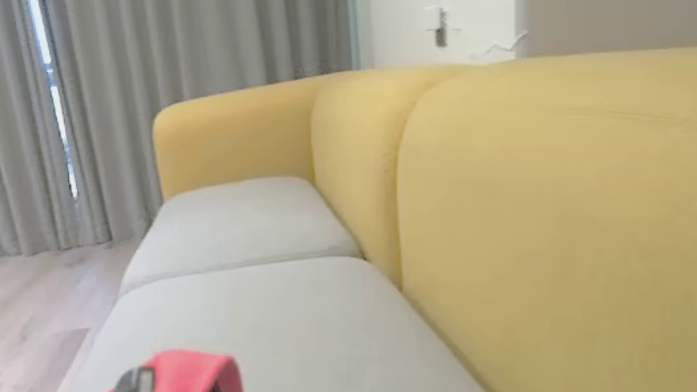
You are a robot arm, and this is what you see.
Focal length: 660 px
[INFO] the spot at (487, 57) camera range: 179 cm
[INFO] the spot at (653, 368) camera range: 57 cm
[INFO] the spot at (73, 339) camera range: 197 cm
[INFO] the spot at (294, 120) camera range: 252 cm
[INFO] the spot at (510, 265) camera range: 85 cm
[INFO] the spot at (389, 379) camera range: 82 cm
